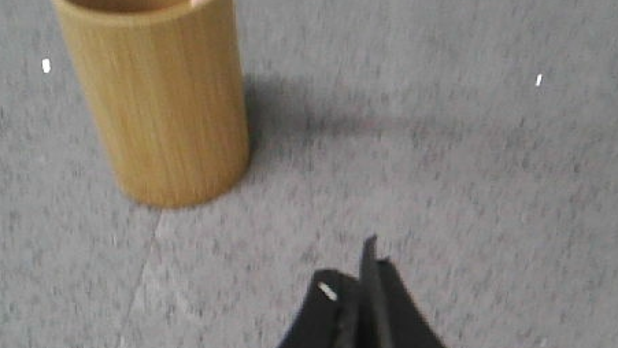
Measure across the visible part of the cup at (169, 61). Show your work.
Actual span ~ 7.8 cm
Endpoints: (83, 91), (236, 39)
Span in the image = sqrt((236 - 83)**2 + (91 - 39)**2) = 162 px
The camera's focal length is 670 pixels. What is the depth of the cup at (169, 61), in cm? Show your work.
Distance from the camera = focal length * actual span / span in the image = 670 * 7.8 / 162 = 32.3 cm
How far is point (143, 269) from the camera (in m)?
0.350
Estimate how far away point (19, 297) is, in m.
0.338
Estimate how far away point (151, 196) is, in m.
0.371
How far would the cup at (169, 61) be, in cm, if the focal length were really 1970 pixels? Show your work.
Distance from the camera = focal length * actual span / span in the image = 1970 * 7.8 / 162 = 94.9 cm
